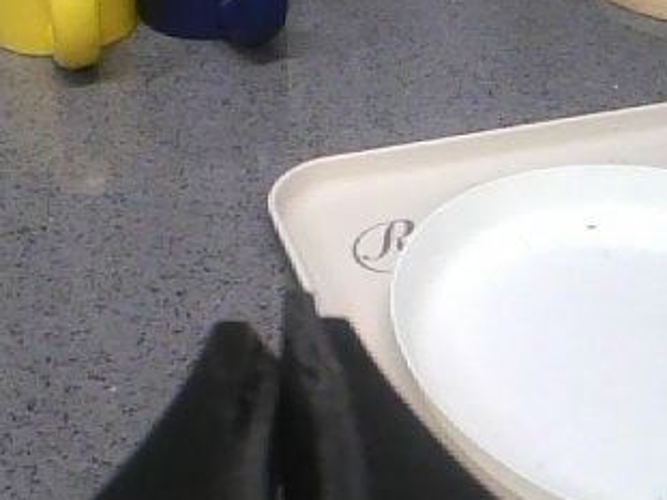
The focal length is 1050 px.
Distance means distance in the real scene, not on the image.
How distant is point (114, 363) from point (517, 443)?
13.9 centimetres

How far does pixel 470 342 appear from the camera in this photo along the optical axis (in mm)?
379

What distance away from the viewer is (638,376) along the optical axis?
0.37 m

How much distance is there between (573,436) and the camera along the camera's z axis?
34.7 centimetres

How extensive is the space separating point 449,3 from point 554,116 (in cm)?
13.9

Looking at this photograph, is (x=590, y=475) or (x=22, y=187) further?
(x=22, y=187)

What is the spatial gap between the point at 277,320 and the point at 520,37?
27.0 centimetres

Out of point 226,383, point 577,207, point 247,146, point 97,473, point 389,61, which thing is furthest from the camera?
point 389,61

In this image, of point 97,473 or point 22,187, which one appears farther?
point 22,187

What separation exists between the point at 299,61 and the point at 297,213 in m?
0.14

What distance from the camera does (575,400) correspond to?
359 mm

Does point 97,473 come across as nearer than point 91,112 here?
Yes

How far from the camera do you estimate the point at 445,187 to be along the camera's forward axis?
0.46 metres

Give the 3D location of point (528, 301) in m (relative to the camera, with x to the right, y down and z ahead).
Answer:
(0.072, 0.019, 0.398)

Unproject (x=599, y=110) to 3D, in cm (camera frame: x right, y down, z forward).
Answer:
(12.9, -6.8, 51.7)

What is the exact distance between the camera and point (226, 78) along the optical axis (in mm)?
540

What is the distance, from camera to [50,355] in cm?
37.3

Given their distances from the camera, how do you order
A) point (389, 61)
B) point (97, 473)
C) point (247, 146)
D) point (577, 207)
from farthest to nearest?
point (389, 61) > point (247, 146) > point (577, 207) > point (97, 473)

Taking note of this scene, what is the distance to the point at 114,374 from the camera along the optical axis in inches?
14.41

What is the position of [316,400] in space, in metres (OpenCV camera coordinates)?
(-0.002, 0.014, 0.100)

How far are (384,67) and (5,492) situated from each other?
1.013 ft

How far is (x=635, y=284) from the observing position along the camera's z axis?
0.41m

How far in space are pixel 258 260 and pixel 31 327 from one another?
91 millimetres
